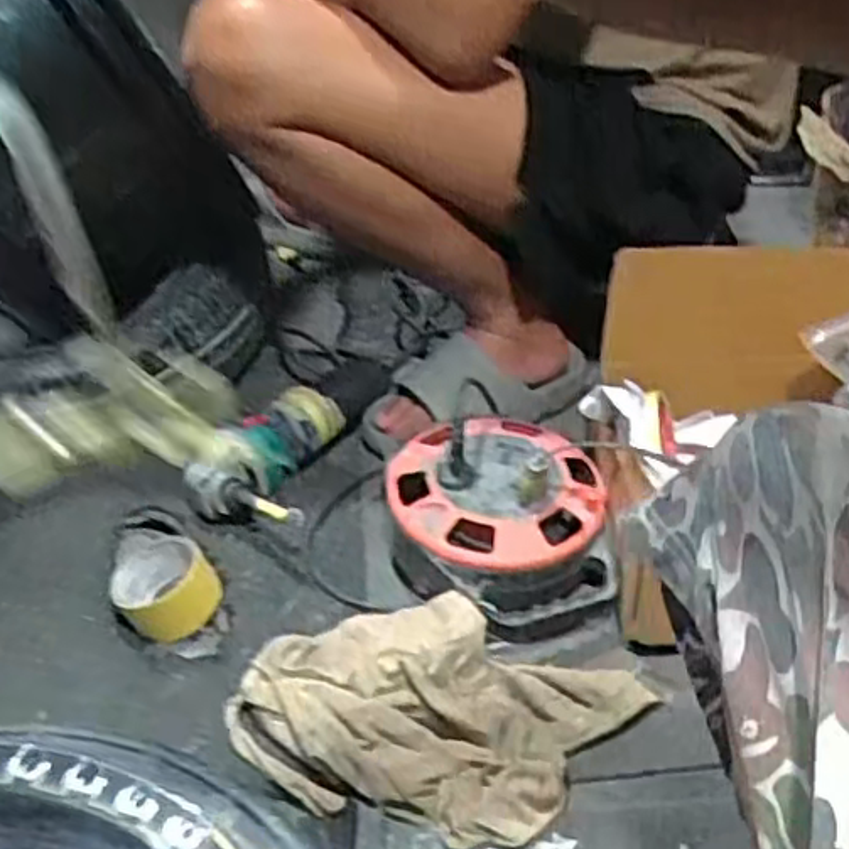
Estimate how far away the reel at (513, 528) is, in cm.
94.2
